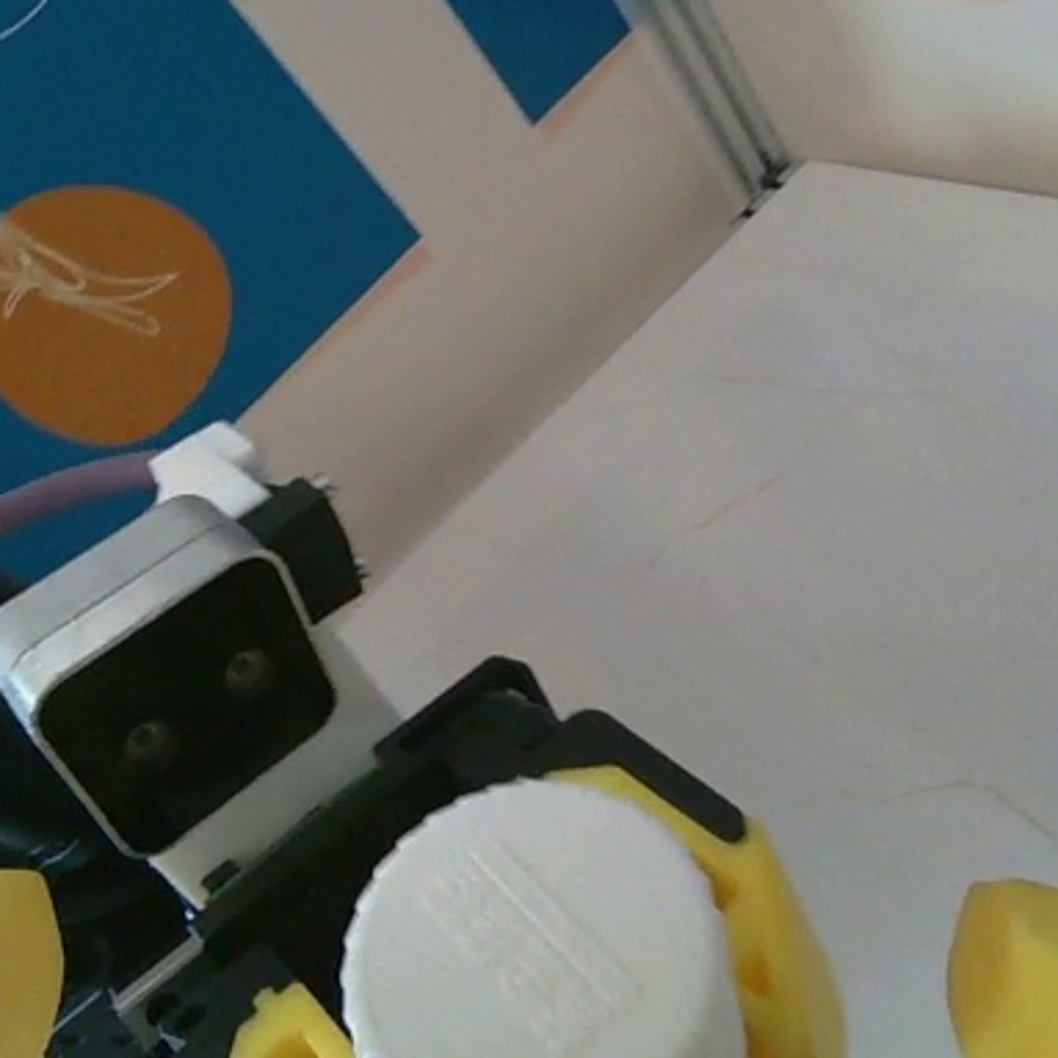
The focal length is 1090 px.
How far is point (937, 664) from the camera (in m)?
0.46
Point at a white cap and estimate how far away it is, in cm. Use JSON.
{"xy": [540, 1006], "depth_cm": 10.5}
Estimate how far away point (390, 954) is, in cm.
11.2
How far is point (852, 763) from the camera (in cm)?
45.4
